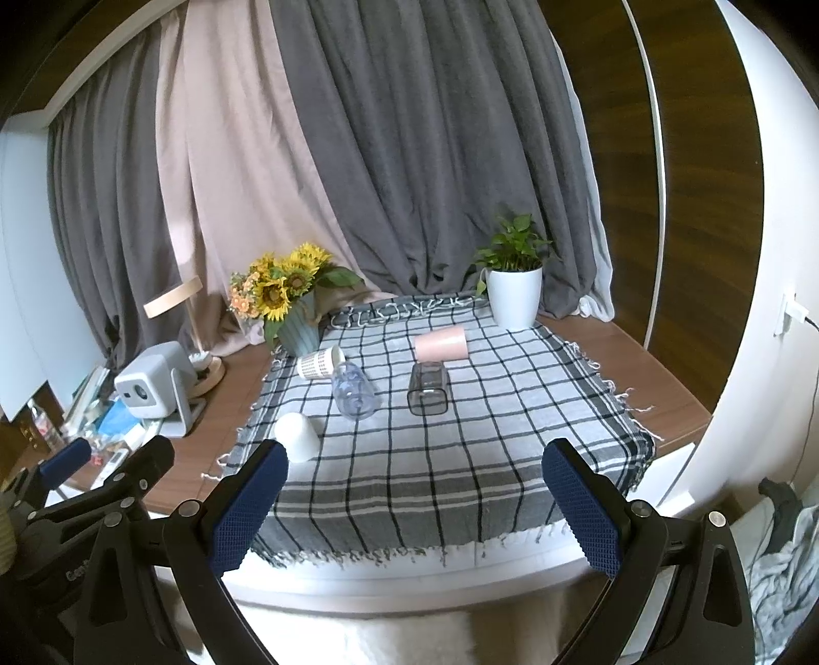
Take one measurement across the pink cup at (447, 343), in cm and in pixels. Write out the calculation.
True span ≈ 10.6 cm
Endpoints: (415, 348), (466, 341)
Span in pixels = √((466 - 415)² + (348 - 341)²) = 51 px
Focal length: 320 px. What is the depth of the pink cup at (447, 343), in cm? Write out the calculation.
Depth = focal length · true span / span in pixels = 320 · 10.6 / 51 = 66.5 cm
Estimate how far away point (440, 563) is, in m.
0.479
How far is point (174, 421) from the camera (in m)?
0.566
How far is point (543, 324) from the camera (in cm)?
74.5
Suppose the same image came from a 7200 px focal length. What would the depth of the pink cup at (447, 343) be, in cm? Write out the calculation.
Depth = focal length · true span / span in pixels = 7200 · 10.6 / 51 = 1496.5 cm
